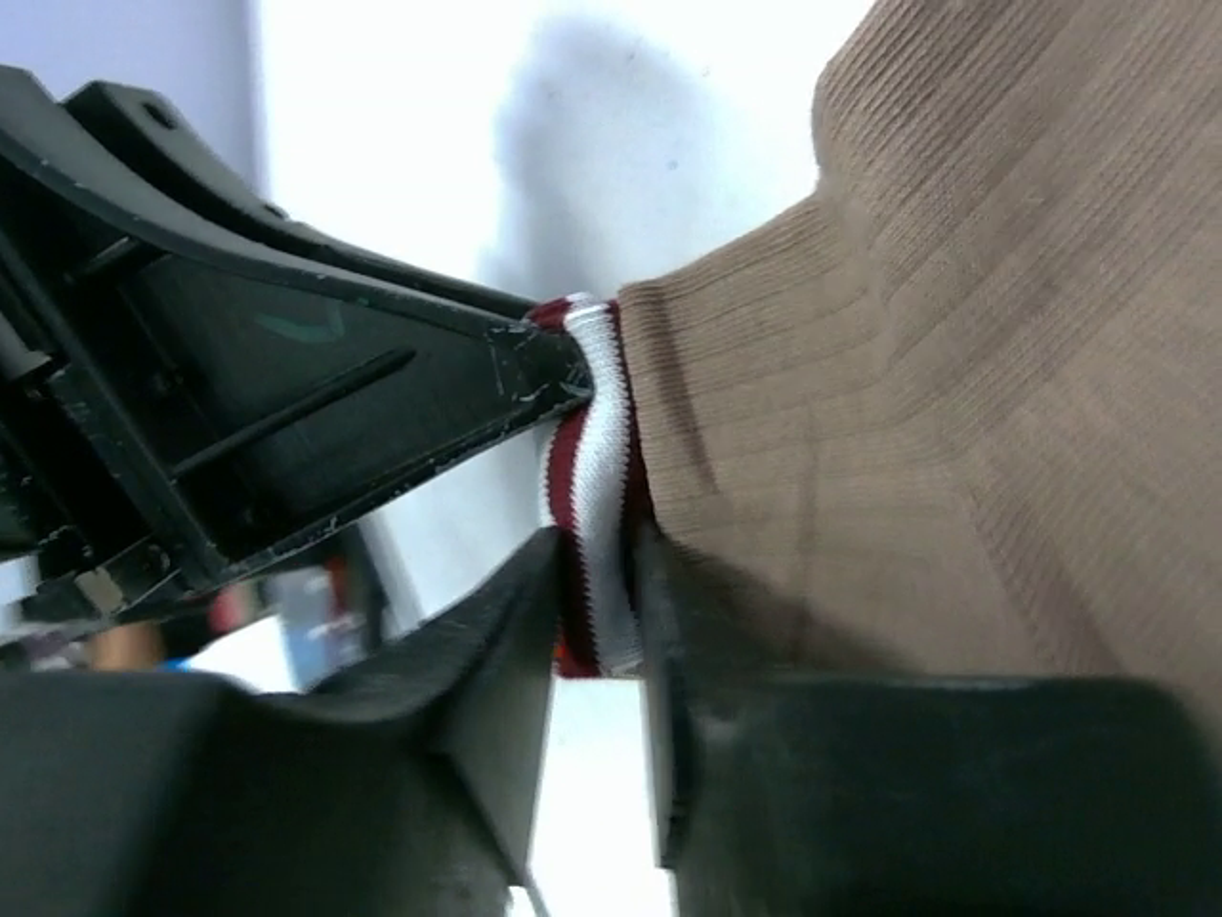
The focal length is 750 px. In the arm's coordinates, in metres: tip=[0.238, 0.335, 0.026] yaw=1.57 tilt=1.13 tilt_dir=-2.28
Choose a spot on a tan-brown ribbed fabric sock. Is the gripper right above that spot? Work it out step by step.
Tan-brown ribbed fabric sock: pixel (930, 400)
Spot straight below the gripper: (599, 547)
Gap right in the image ≈ 0.062 m
Gap up in the image ≈ 0.037 m
Image right, in the arm's axes = (cos(yaw), sin(yaw)) = (cos(1.57), sin(1.57)) = (0.001, 1.000)
Image up, in the arm's axes = (-sin(yaw), cos(yaw)) = (-1.000, 0.001)
Move = gap right × image right + gap up × image up = 0.062 × (0.001, 1.000) + 0.037 × (-1.000, 0.001) = (-0.037, 0.062) m
New position = tip + move = (0.238, 0.335) + (-0.037, 0.062) = (0.201, 0.397) m
Length of the move = √((-0.037)² + 0.062²) = 0.072 m
Lined up (within 0.02 m)? 0.072 ≥ 0.02, so no
